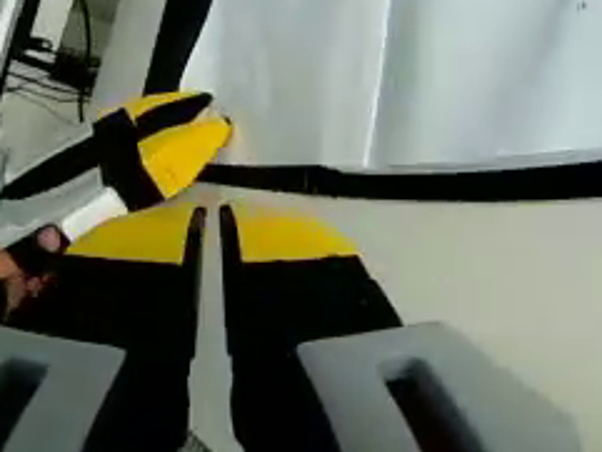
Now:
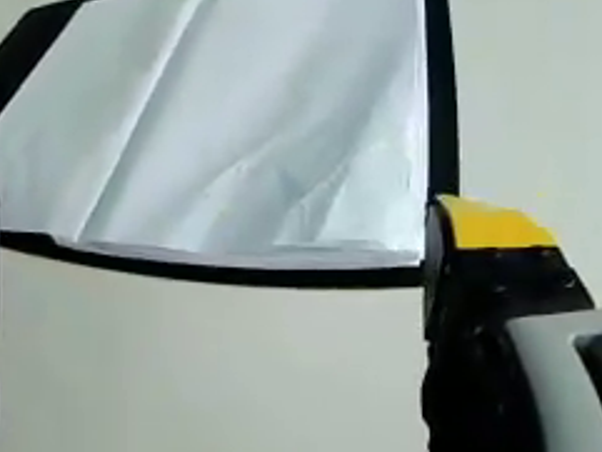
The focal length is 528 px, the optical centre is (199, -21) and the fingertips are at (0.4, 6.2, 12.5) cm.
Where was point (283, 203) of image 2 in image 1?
out of view
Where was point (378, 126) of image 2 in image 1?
out of view
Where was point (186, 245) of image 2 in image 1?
[586, 136]
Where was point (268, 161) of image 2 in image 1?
out of view
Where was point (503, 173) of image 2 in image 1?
out of view
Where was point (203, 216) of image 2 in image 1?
[598, 57]
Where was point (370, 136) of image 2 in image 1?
out of view
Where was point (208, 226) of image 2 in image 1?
out of view
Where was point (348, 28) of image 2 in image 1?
out of view
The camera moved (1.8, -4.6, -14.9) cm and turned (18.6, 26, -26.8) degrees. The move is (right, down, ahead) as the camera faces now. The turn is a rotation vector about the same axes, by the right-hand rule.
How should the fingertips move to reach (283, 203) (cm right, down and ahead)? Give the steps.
In image 1: out of view, so can't triangulate
Depth ≈ 23.4 cm
Right of the camera ≈ 4.0 cm
Down from the camera ≈ 10.7 cm
From the fingertips = (right, down, depth) − fingertips = (4.0, 10.7, 23.4) − (0.4, 6.2, 12.5) = (3.6, 4.5, 10.9) cm
Between the fingers? no
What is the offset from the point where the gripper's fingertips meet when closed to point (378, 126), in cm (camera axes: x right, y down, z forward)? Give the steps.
In image 1: out of view, so can't triangulate
Depth ≈ 24.5 cm
Right of the camera ≈ 8.9 cm
Down from the camera ≈ 7.3 cm
From the fingertips = (right, down, depth) − fingertips = (8.9, 7.3, 24.5) − (0.4, 6.2, 12.5) = (8.5, 1.1, 12.0) cm
Between the fingers? no
